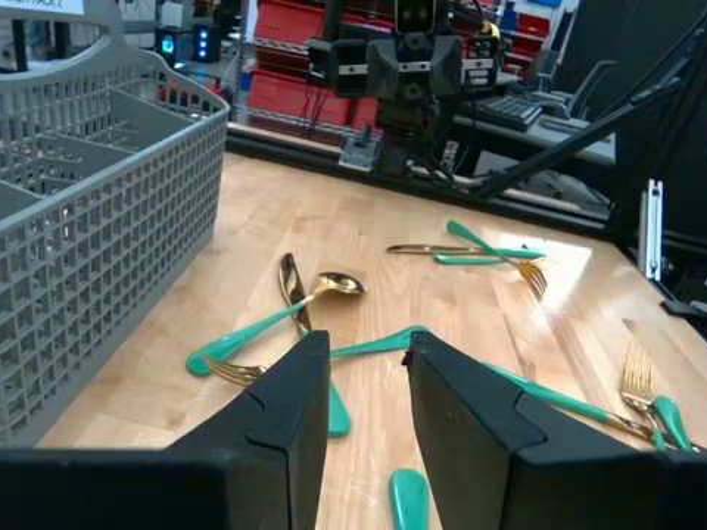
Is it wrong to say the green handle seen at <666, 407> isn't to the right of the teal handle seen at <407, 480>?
yes
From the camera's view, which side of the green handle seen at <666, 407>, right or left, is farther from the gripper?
right
